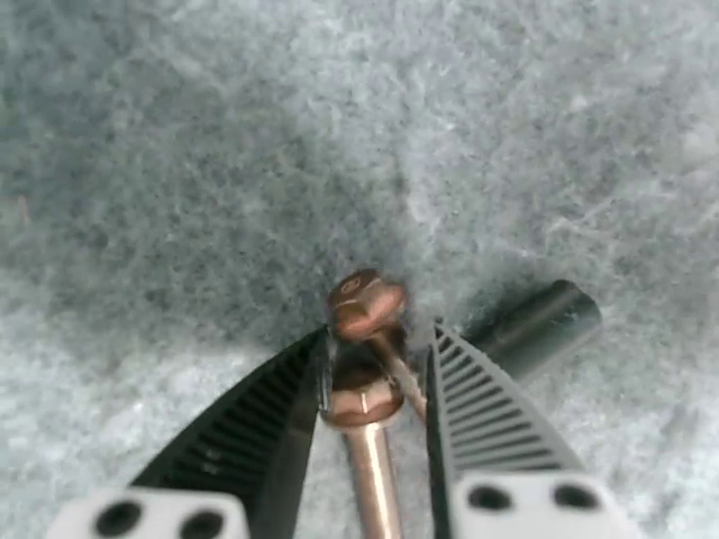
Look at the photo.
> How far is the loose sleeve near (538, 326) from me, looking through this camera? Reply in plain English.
The range from the camera to the loose sleeve near (538, 326) is 13.3 cm.
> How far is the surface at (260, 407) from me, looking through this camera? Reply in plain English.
The range from the camera to the surface at (260, 407) is 10.1 cm.
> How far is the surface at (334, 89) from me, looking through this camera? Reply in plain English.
The range from the camera to the surface at (334, 89) is 11.4 cm.
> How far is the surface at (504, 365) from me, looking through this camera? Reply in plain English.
The range from the camera to the surface at (504, 365) is 13.2 cm.
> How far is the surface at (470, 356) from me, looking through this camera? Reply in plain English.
The range from the camera to the surface at (470, 356) is 11.0 cm.
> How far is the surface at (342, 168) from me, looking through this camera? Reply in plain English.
The range from the camera to the surface at (342, 168) is 11.7 cm.
